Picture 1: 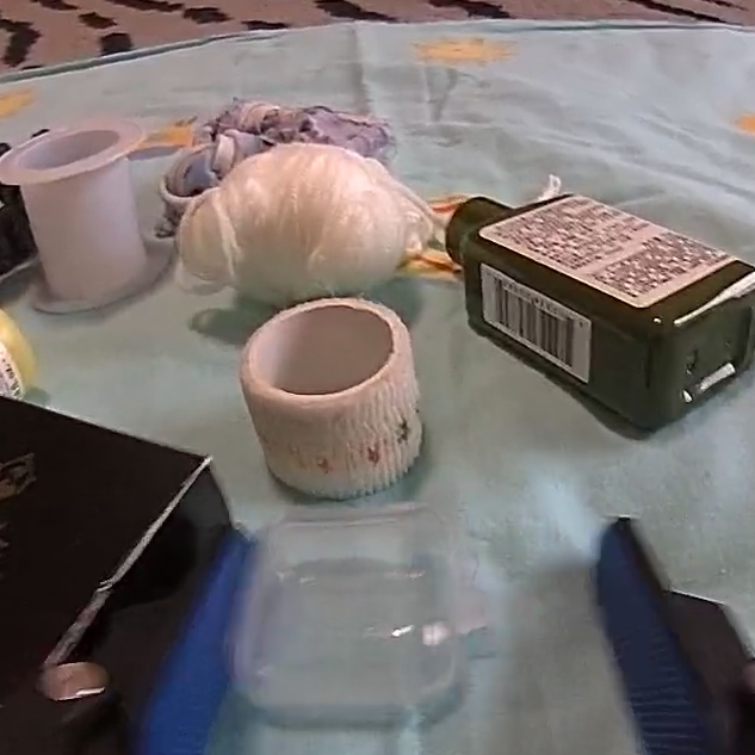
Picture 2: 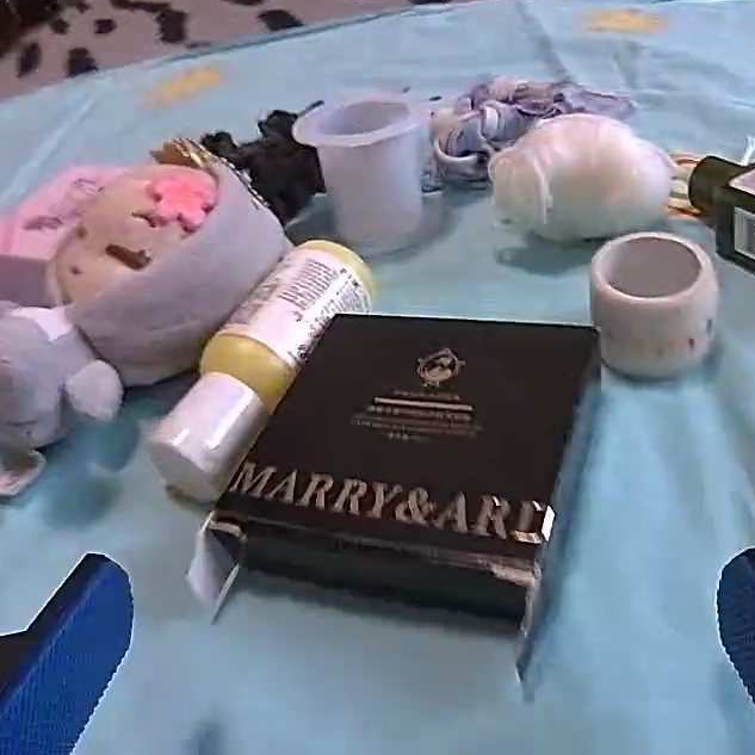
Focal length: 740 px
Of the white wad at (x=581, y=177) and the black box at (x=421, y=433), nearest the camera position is the black box.
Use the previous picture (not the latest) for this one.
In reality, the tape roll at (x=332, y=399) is 3 cm wide.
